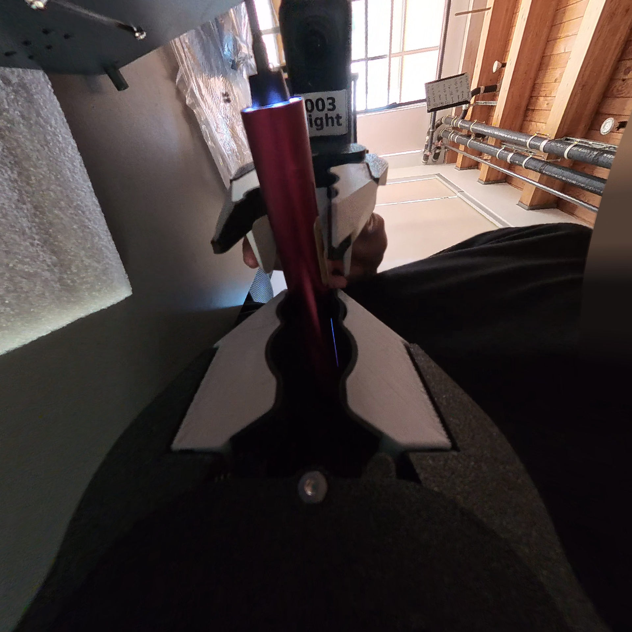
<question>Roughly how far is the white foam block at (44, 205) from point (441, 333) in the actual scene?</question>
<answer>about 0.286 m</answer>
<question>Find the distance between the black perforated plate at (68, 31) and the red powered screwdriver at (283, 177).</question>
<answer>about 0.099 m</answer>
<question>I want to know how far the white foam block at (44, 205) is from the camera.</question>
<answer>about 0.112 m</answer>
<question>Depth of the black perforated plate at (68, 31) from the viewer?</question>
<answer>about 0.098 m</answer>
<question>Straight-line distance, point (343, 66) to point (602, 140)?</question>
<answer>about 3.909 m</answer>
